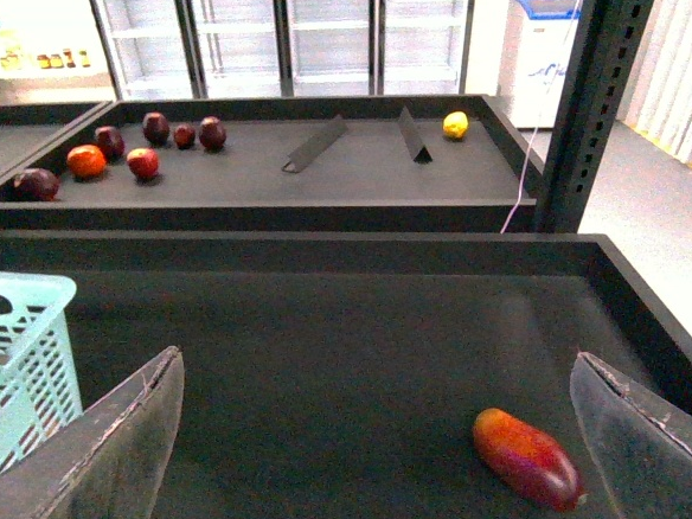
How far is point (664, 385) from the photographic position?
601 mm

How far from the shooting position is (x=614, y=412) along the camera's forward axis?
0.086 metres

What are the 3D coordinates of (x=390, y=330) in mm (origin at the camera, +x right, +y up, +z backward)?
(66, -105, -706)

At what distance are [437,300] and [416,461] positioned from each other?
299 mm

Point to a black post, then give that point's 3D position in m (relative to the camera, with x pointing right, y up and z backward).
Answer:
[587, 103], at (0.349, 0.226, -0.685)

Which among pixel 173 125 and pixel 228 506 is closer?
pixel 228 506

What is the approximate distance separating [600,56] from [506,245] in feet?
0.992

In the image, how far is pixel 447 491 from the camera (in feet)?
1.597

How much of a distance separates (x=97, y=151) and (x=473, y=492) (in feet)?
3.819

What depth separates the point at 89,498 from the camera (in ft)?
0.220

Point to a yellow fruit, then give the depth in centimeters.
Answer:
[455, 125], 133.2 centimeters

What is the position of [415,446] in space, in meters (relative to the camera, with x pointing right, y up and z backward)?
(0.078, -0.212, -0.534)

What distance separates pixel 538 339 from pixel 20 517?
0.710 m

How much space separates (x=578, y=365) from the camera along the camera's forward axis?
9.9cm

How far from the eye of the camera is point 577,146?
718mm

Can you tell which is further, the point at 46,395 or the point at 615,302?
the point at 615,302

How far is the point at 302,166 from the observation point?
3.932 ft

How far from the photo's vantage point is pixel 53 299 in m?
0.451
